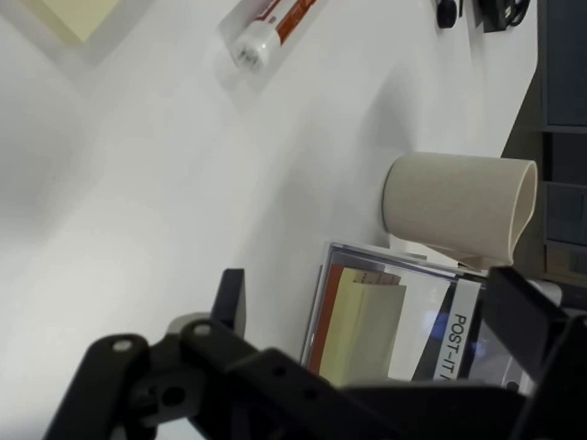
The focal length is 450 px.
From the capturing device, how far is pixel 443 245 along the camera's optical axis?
362mm

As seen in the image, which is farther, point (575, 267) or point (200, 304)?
point (575, 267)

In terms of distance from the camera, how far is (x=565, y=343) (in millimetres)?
107

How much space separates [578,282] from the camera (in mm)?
5004

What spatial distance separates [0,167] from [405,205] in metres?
0.287

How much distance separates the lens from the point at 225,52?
0.214m

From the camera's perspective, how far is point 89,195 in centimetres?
17.2

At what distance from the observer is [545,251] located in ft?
16.790

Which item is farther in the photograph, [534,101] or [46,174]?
[534,101]

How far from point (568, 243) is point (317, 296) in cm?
549.4

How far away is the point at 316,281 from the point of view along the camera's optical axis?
0.321 metres

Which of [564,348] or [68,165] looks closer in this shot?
[564,348]

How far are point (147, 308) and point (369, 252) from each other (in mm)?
153

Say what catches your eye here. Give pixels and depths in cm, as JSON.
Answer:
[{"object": "cream cup", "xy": [448, 205], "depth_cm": 34.2}, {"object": "POST-IT label strip", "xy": [456, 332], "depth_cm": 25.5}, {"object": "orange-and-white tube", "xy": [259, 45], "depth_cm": 20.9}]

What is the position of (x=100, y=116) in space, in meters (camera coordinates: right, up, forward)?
(-0.074, 0.040, 0.170)

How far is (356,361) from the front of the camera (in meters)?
0.310

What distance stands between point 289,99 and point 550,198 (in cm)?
524.0

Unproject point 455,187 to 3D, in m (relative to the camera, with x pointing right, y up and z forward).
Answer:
(0.122, 0.024, 0.341)
